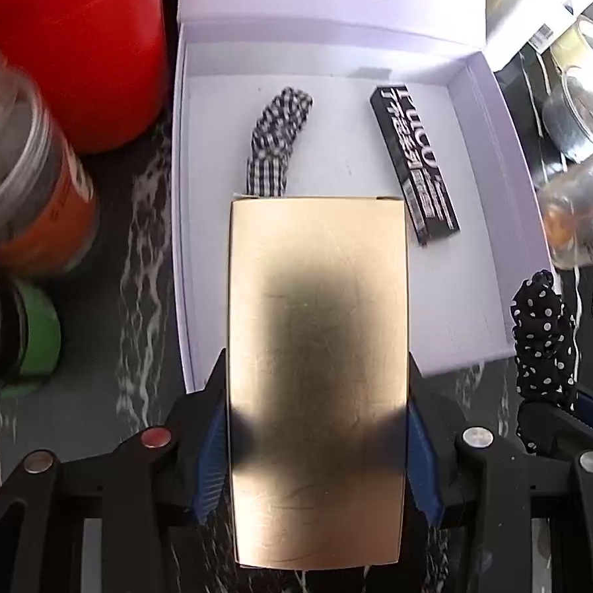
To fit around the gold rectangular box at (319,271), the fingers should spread 4 cm.
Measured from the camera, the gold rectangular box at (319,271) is 10 cm away.
